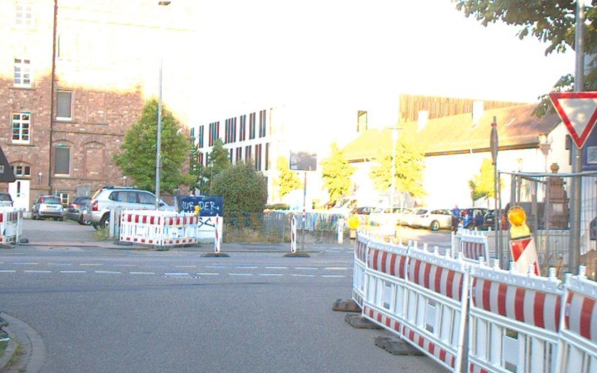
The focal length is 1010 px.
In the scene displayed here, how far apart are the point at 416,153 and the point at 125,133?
21.4m

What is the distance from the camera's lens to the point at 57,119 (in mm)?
70953

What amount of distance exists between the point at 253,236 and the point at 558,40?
2287 cm

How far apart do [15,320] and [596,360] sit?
897cm

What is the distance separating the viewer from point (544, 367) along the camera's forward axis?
7.53 metres

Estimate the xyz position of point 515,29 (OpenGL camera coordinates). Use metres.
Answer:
(3.32, 2.29, -15.63)

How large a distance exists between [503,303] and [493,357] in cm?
52

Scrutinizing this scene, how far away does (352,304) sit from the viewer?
15165 mm

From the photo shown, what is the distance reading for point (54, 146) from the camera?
2787 inches

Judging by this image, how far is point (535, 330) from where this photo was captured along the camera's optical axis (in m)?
7.63

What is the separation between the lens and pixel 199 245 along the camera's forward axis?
3624cm

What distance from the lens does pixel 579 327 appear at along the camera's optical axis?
6.77m

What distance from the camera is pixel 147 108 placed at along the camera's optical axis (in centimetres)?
6591

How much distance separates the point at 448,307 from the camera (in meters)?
9.82

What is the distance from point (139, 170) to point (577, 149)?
51384mm

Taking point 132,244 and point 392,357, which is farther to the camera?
point 132,244

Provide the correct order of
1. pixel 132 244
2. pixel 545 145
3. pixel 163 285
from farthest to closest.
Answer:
pixel 545 145, pixel 132 244, pixel 163 285

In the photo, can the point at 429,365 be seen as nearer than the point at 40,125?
Yes

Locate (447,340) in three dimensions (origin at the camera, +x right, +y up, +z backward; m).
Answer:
(1.43, -1.41, -9.74)

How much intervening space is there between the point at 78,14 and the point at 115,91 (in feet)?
19.0

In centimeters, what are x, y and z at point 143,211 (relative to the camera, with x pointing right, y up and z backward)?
(-610, -94, -3928)

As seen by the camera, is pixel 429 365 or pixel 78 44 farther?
pixel 78 44

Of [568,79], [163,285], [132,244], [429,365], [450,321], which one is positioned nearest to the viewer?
[450,321]
